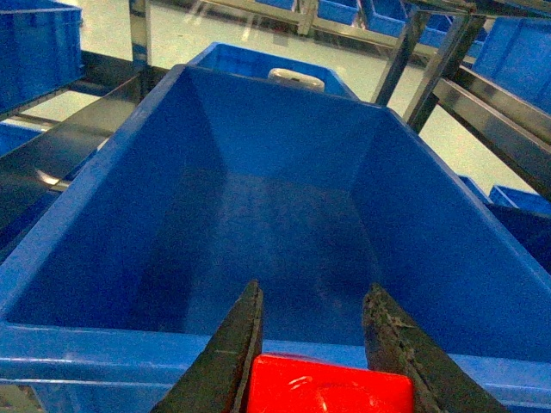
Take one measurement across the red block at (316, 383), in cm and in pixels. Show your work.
Physical size ≈ 3.3 cm
Endpoints: (250, 383), (412, 383)
Size in pixels = 412 - 250 = 162 px
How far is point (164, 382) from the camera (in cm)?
14.6
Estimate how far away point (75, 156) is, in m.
0.611
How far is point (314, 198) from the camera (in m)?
0.615
